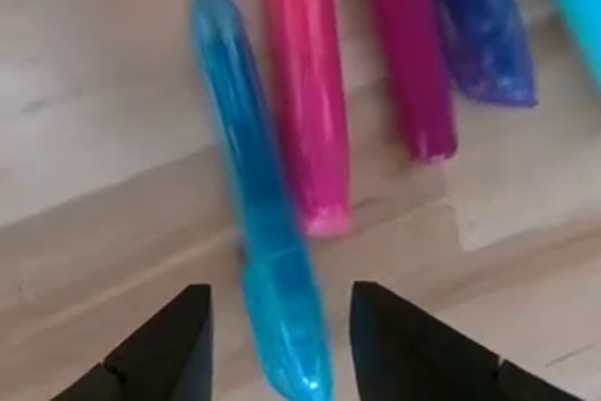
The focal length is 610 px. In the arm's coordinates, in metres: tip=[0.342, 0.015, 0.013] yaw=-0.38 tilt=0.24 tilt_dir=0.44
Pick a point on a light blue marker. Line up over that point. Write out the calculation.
Light blue marker: pixel (261, 197)
Going straight down, the gripper lands at: (267, 280)
Offset right in the picture ≈ -0.002 m
Offset up in the picture ≈ 0.018 m
Picture right, in the arm's axes = (cos(yaw), sin(yaw)) = (cos(-0.38), sin(-0.38)) = (0.929, -0.371)
Picture up, in the arm's axes = (-sin(yaw), cos(yaw)) = (0.371, 0.929)
Move = offset right · picture right + offset up · picture up = -0.002 · (0.929, -0.371) + 0.018 · (0.371, 0.929) = (0.005, 0.017) m
New position = tip + move = (0.342, 0.015) + (0.005, 0.017) = (0.347, 0.032) m
Length of the move = √(0.005² + 0.017²) = 0.018 m
Lined up already (within 0.02 m)? 0.018 < 0.02, so yes
